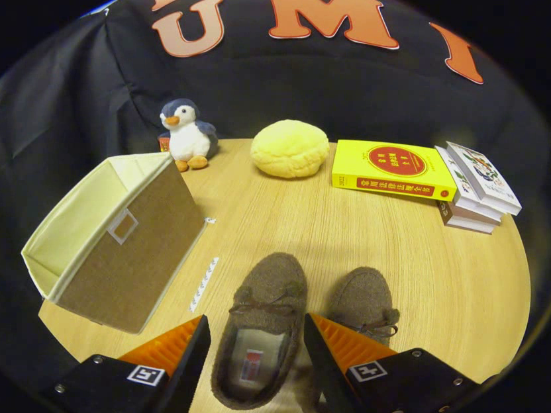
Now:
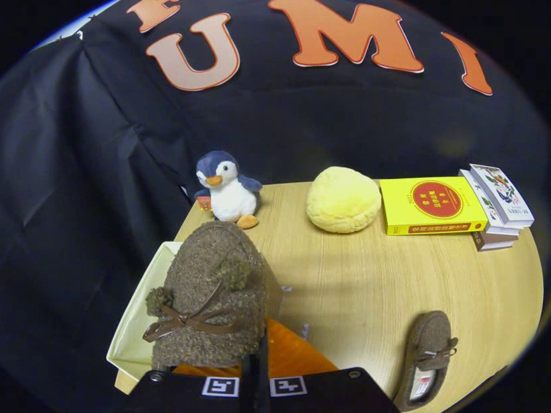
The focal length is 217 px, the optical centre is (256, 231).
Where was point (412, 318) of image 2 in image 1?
[342, 274]
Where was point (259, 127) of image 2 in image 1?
[235, 88]
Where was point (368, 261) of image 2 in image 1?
[303, 206]
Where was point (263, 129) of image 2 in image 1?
[238, 90]
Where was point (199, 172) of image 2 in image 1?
[162, 114]
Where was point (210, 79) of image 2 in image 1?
[197, 47]
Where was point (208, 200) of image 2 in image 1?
[167, 141]
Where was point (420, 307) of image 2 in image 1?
[355, 264]
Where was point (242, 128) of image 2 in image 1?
[220, 89]
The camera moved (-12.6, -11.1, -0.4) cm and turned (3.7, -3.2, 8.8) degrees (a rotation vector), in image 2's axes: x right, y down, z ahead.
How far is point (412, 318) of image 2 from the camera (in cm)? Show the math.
Match in image 1: (342, 274)
Lens distortion: too large to triangulate
Depth by eye ≈ 28.5 cm
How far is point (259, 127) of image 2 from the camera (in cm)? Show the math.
Match in image 1: (235, 88)
Lens distortion: too large to triangulate
Depth by eye ≈ 61.3 cm
